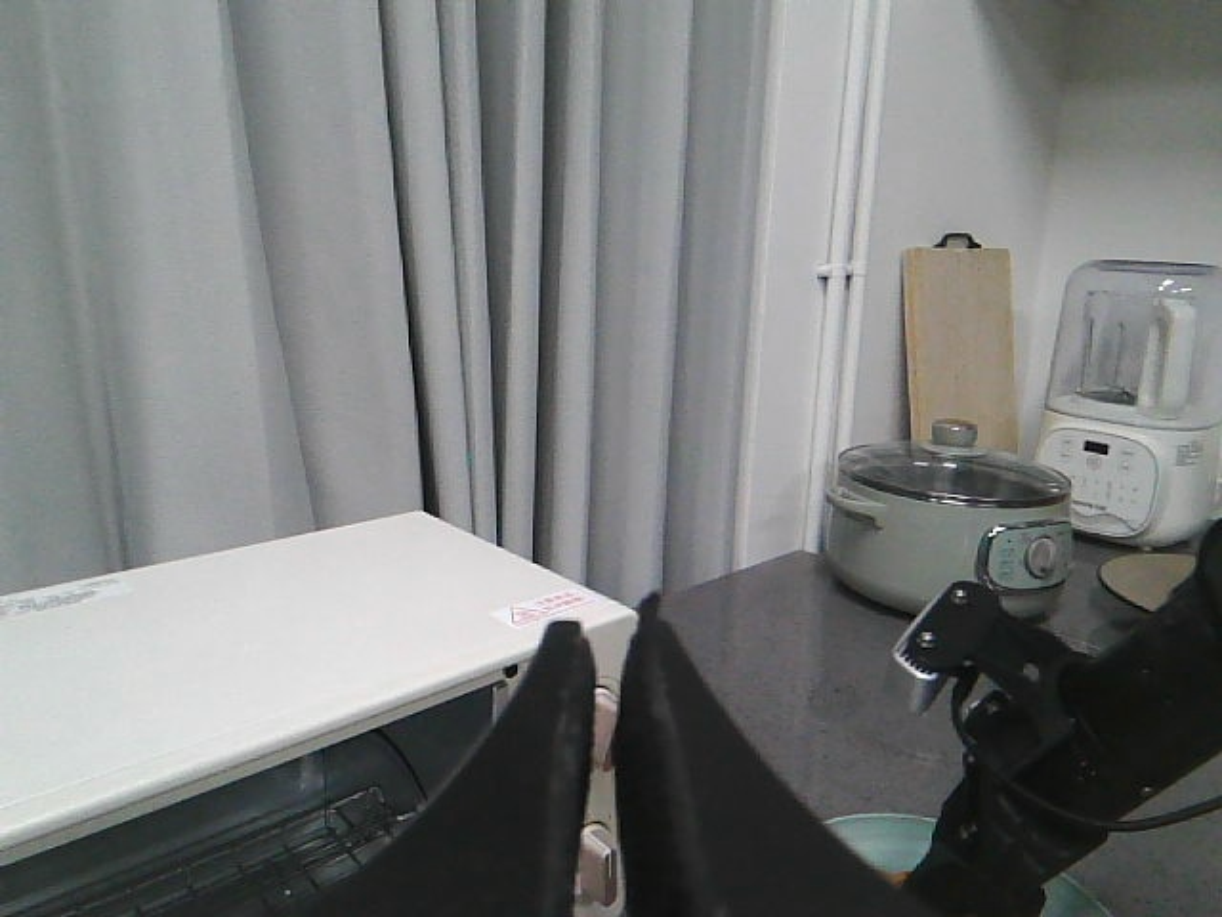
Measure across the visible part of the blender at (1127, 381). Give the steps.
Physical size ≈ 36.8 cm
Edges: (1127, 260), (1127, 543)
Size in pixels = 543 - 260 = 283 px
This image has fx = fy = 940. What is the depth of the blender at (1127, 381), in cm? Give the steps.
Distance from the camera = focal length · physical size / size in pixels = 940 · 36.8 / 283 = 122.2 cm
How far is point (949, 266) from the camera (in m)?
1.27
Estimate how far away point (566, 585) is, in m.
0.49
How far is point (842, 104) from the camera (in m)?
1.08
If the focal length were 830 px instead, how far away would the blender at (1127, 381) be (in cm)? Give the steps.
Distance from the camera = focal length · physical size / size in pixels = 830 · 36.8 / 283 = 107.9 cm
